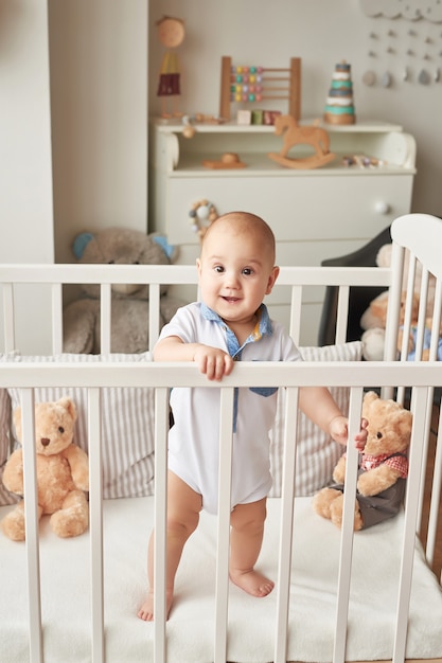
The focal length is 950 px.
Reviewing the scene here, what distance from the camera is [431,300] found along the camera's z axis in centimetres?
287

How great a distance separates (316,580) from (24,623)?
487 mm

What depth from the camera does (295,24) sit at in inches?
131

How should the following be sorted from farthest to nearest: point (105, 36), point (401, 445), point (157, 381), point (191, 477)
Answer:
point (105, 36) → point (401, 445) → point (191, 477) → point (157, 381)

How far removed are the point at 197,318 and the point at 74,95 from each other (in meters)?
1.73

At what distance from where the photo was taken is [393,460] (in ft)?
5.98

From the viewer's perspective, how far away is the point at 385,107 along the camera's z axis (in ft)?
11.5

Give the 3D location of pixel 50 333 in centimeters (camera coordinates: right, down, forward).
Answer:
(-52, 0, 291)

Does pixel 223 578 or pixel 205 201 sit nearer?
pixel 223 578

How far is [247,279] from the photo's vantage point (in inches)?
55.9

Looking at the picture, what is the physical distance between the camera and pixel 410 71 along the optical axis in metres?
3.47

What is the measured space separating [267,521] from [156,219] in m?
1.66

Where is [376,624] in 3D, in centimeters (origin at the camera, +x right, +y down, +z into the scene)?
(24, 46, 149)

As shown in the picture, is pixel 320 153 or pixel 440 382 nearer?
pixel 440 382

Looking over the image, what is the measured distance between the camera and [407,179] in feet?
10.3

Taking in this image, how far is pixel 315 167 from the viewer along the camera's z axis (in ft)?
10.1

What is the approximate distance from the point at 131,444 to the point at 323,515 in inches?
15.5

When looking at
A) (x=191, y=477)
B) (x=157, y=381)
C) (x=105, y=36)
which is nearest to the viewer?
(x=157, y=381)

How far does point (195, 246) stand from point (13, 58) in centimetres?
80

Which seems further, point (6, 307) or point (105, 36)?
point (105, 36)

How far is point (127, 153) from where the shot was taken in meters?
3.07

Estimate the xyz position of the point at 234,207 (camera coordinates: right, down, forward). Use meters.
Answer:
(0.04, -0.40, 3.04)

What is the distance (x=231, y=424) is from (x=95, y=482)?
205mm
